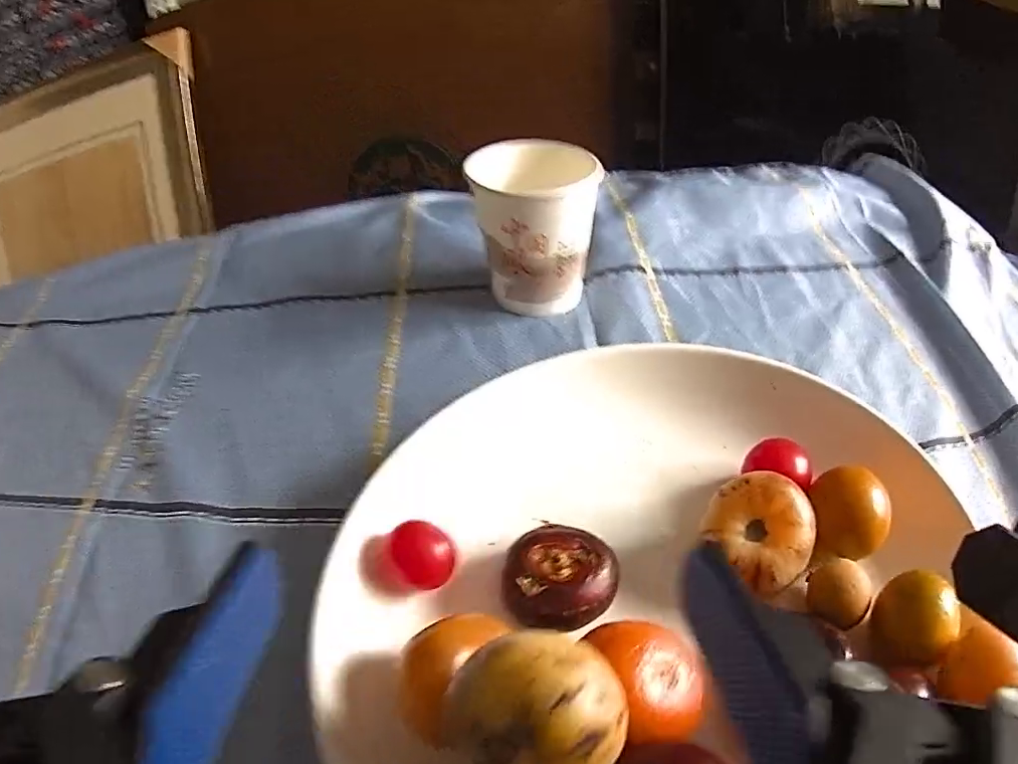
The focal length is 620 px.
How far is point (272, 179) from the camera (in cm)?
109.8
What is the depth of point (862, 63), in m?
0.895
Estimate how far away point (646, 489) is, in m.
0.255
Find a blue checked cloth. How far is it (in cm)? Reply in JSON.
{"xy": [133, 415], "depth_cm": 31.7}
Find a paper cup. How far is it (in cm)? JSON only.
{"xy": [557, 216], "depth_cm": 31.0}
